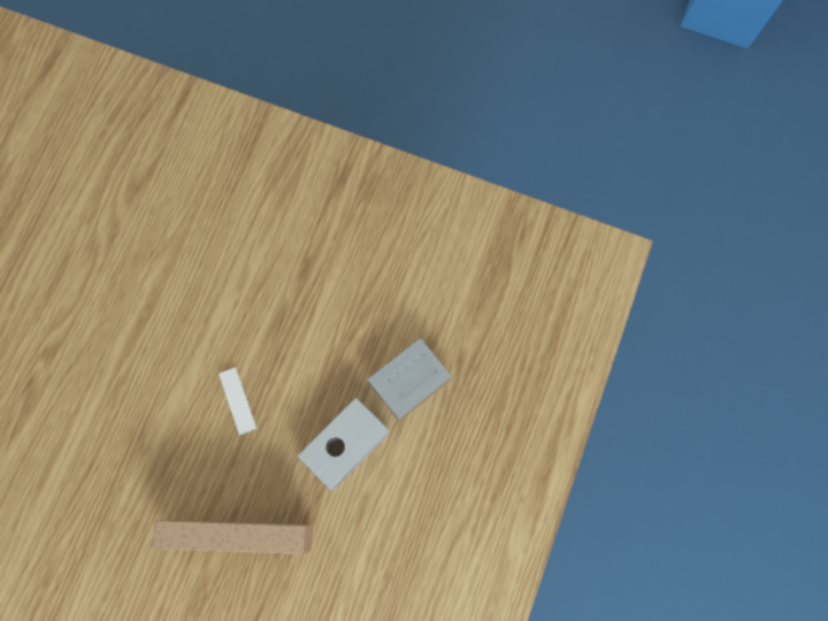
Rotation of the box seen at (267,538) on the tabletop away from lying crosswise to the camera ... 2°
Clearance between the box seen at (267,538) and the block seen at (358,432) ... 41 millimeters
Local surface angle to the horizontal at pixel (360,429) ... 0°
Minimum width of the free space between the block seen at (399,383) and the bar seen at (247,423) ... 134 millimeters
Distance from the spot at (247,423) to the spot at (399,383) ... 176 millimeters
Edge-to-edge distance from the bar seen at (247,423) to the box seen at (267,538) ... 94 millimeters
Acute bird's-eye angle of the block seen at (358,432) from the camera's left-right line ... 45°
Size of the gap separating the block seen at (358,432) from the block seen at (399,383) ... 16 millimeters
